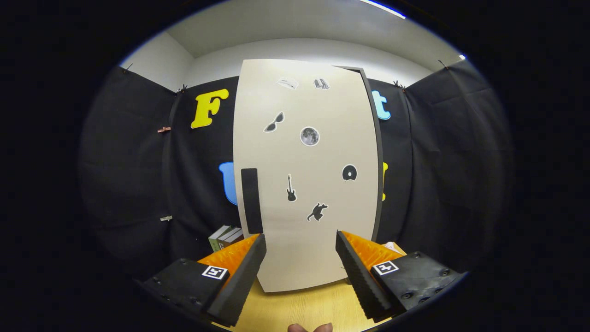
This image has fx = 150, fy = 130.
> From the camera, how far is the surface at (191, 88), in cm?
Around 98.8 cm.
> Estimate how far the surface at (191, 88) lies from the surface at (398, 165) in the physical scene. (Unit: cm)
Around 202.2 cm.
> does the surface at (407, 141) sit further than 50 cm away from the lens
yes
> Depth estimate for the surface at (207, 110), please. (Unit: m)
It's 0.969 m away.
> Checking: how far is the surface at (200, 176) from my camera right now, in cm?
About 97.1 cm.
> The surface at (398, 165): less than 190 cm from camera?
yes
